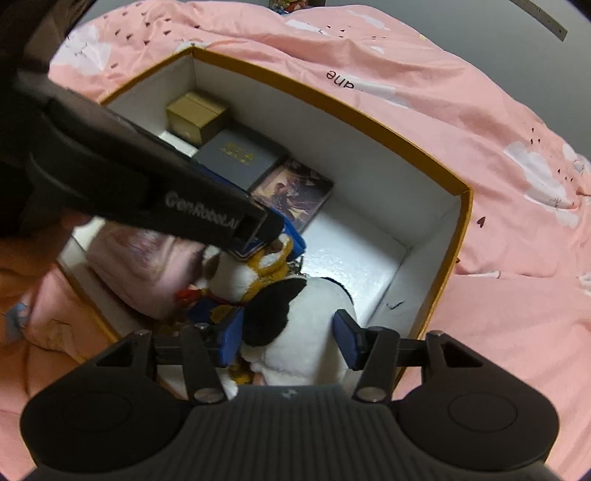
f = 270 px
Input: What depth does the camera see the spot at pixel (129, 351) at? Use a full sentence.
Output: Judging by eye, the spot at pixel (129, 351) is 72 mm from the camera.
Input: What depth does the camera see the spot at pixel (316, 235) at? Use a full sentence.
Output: Judging by eye, the spot at pixel (316, 235) is 268 mm from the camera.
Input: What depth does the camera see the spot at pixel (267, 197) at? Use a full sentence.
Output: Judging by eye, the spot at pixel (267, 197) is 257 mm from the camera.
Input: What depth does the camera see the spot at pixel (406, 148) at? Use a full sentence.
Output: Judging by eye, the spot at pixel (406, 148) is 185 mm from the camera.
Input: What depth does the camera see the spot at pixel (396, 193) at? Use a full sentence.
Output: Judging by eye, the spot at pixel (396, 193) is 225 mm from the camera.
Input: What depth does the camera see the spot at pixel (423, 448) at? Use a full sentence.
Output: Judging by eye, the spot at pixel (423, 448) is 37 mm from the camera.
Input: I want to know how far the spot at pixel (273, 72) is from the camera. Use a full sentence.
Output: The spot at pixel (273, 72) has a depth from the camera of 200 mm.
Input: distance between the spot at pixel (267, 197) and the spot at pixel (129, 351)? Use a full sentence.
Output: distance from the spot at pixel (267, 197) to the spot at pixel (129, 351) is roughly 204 mm
